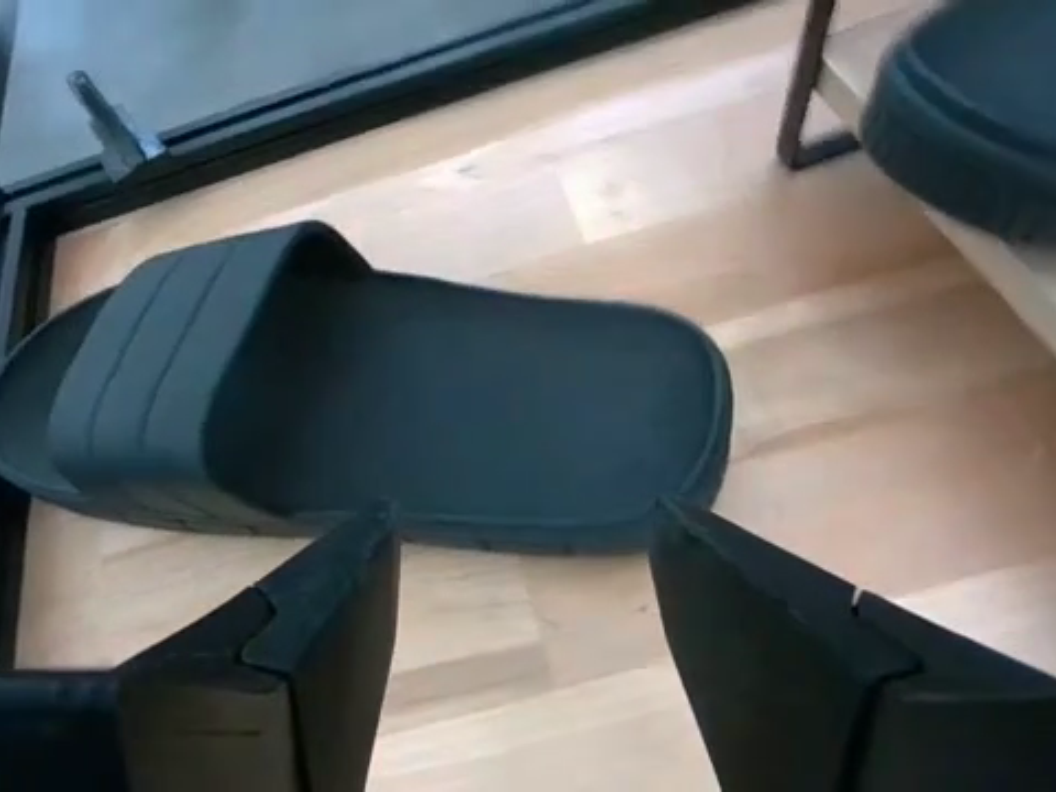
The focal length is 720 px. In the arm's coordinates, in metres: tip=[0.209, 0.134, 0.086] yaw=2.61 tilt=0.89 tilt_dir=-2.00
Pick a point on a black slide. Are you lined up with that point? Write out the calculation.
Black slide: at (276, 386)
Spot straight below the gripper: (532, 670)
Offset right in the picture ≈ -0.074 m
Offset up in the picture ≈ 0.083 m
Picture right, in the arm's axes = (cos(yaw), sin(yaw)) = (cos(2.61), sin(2.61)) = (-0.862, 0.507)
Picture up, in the arm's axes = (-sin(yaw), cos(yaw)) = (-0.507, -0.862)
Move = offset right × picture right + offset up × picture up = -0.074 × (-0.862, 0.507) + 0.083 × (-0.507, -0.862) = (0.022, -0.109) m
Goal = tip + move = (0.209, 0.134) + (0.022, -0.109) = (0.231, 0.025) m
Distance to move = √(0.022² + (-0.109)²) = 0.111 m
Lined up (within 0.02 m)? 0.111 ≥ 0.02, so no
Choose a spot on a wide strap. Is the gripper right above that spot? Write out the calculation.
Wide strap: at (159, 348)
Spot straight below the gripper: (532, 670)
Offset right in the picture ≈ -0.100 m
Offset up in the picture ≈ 0.081 m
Picture right, in the arm's axes = (cos(yaw), sin(yaw)) = (cos(2.61), sin(2.61)) = (-0.862, 0.507)
Picture up, in the arm's axes = (-sin(yaw), cos(yaw)) = (-0.507, -0.862)
Move = offset right × picture right + offset up × picture up = -0.100 × (-0.862, 0.507) + 0.081 × (-0.507, -0.862) = (0.045, -0.121) m
Goal = tip + move = (0.209, 0.134) + (0.045, -0.121) = (0.254, 0.013) m
Distance to move = √(0.045² + (-0.121)²) = 0.129 m
Lined up (within 0.02 m)? 0.129 ≥ 0.02, so no
